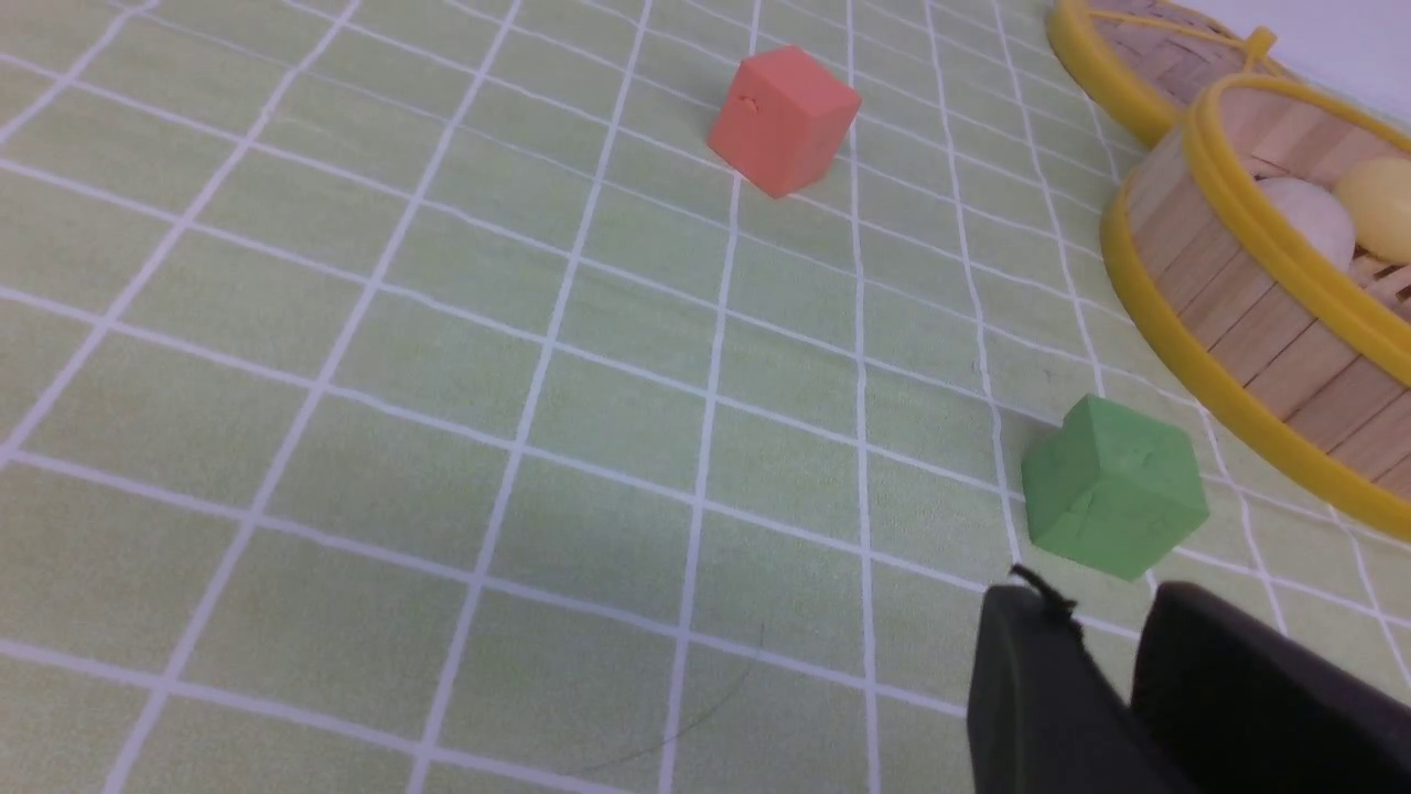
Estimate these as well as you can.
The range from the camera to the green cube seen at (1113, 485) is 27.7 cm.
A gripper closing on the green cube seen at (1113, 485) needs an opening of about 5.4 cm.
